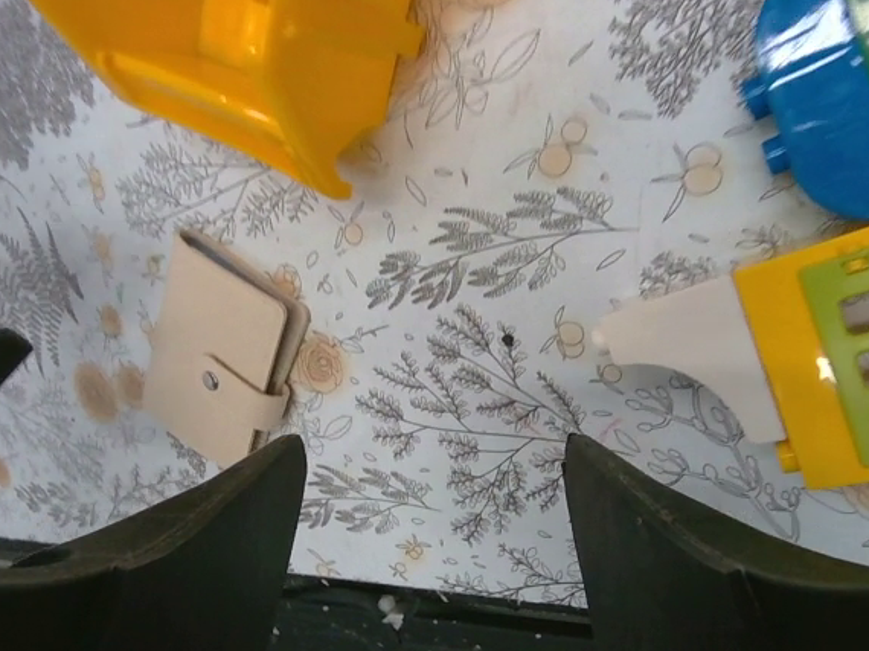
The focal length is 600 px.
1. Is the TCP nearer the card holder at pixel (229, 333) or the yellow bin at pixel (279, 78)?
yellow bin
